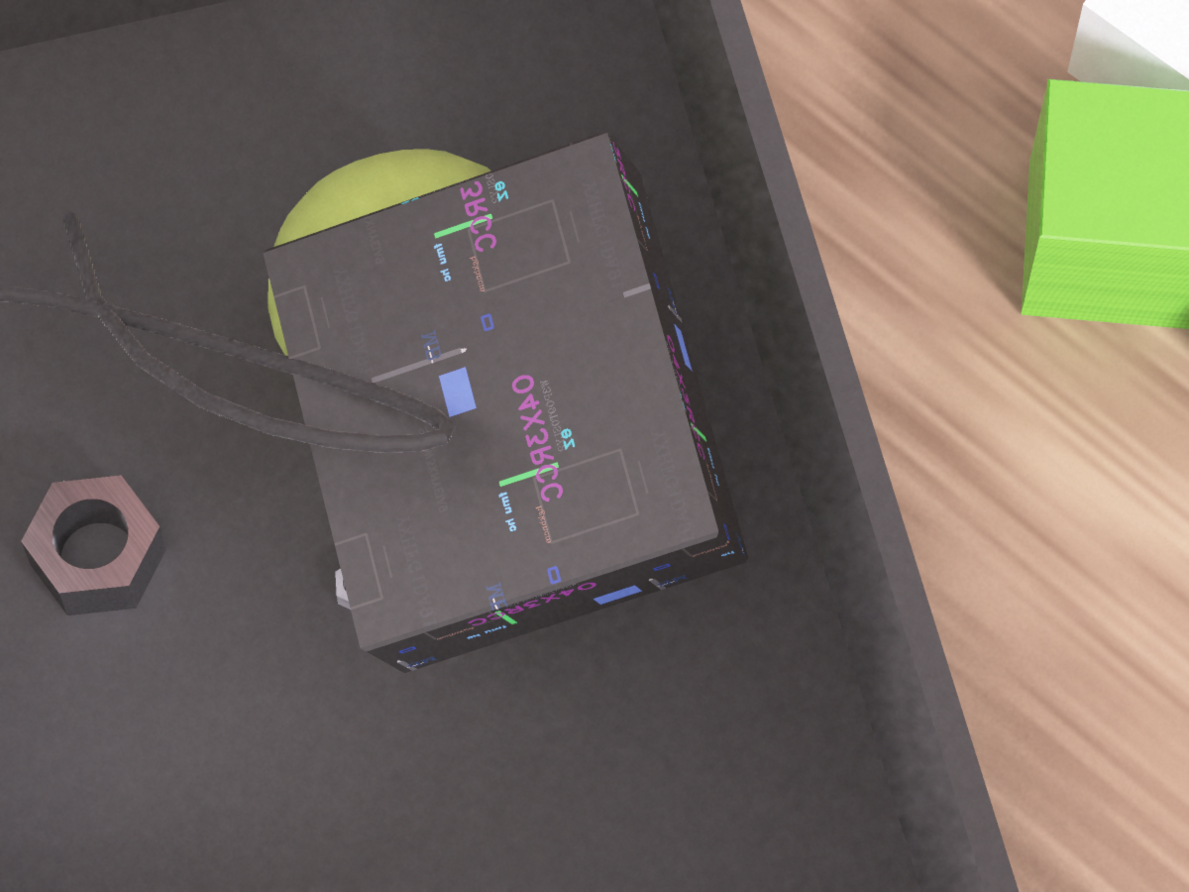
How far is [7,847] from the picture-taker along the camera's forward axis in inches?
30.70

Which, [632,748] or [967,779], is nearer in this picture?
[967,779]

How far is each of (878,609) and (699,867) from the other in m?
0.073

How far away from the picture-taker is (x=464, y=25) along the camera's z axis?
85.9 cm

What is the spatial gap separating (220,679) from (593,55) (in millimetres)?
172

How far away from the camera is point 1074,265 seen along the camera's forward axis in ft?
2.649

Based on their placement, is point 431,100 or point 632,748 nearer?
point 632,748

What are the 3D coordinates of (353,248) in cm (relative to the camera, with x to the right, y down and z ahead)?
(-4.8, -3.9, 74.3)

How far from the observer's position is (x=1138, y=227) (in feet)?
2.617

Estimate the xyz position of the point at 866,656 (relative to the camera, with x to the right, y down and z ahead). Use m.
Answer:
(0.057, 0.044, 0.775)

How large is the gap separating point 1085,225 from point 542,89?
134 millimetres

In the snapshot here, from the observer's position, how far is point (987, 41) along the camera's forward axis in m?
0.861

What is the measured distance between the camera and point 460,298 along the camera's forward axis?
73.4 cm

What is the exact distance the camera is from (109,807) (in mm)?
783

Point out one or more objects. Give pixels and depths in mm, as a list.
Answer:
- nut (78, 512): 802 mm

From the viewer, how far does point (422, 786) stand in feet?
2.576

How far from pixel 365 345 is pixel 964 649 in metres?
0.154
